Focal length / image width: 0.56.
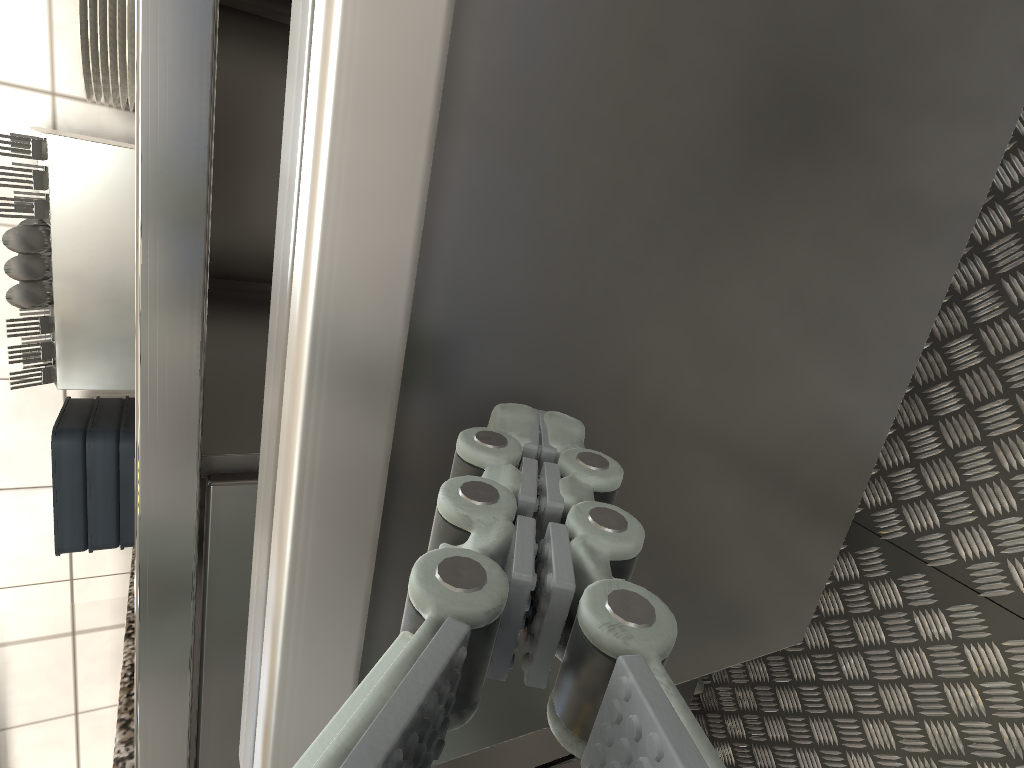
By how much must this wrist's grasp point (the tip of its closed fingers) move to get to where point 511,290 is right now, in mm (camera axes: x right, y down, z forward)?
(-5, -52, 39)

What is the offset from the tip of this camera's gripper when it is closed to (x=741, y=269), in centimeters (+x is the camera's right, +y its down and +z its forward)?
(8.6, -6.8, 8.5)

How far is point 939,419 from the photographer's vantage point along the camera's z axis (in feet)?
2.421

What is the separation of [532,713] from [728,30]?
11.15 inches

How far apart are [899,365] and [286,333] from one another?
0.309 meters

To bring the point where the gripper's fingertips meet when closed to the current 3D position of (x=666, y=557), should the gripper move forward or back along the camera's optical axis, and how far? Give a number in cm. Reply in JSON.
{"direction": "forward", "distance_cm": 12.9}

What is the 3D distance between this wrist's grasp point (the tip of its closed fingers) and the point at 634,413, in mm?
96

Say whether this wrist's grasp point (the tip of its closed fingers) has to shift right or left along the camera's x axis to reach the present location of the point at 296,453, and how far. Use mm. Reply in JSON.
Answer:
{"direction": "left", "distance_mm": 62}

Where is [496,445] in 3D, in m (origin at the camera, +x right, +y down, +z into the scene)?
(-0.003, 0.014, 0.130)

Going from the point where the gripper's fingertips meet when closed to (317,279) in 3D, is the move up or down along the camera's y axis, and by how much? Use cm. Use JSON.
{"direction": "up", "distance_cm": 4.8}

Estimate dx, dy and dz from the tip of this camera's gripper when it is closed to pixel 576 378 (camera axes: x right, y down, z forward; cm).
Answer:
(1.9, -2.5, 6.4)

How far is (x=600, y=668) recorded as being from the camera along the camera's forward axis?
0.085 metres

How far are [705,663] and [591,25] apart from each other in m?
0.316

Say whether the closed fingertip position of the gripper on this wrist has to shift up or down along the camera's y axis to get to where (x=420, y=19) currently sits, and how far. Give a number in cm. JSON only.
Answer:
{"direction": "up", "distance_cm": 10.5}

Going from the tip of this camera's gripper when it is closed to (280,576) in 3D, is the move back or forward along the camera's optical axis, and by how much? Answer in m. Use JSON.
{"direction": "forward", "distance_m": 0.020}

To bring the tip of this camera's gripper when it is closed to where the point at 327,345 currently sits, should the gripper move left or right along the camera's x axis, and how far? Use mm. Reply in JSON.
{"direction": "left", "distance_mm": 51}

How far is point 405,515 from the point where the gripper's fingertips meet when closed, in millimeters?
68

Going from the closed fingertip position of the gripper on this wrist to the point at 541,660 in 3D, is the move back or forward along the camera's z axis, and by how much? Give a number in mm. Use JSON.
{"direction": "back", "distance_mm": 50}

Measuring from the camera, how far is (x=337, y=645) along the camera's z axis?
185 millimetres

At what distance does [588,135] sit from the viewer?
181mm
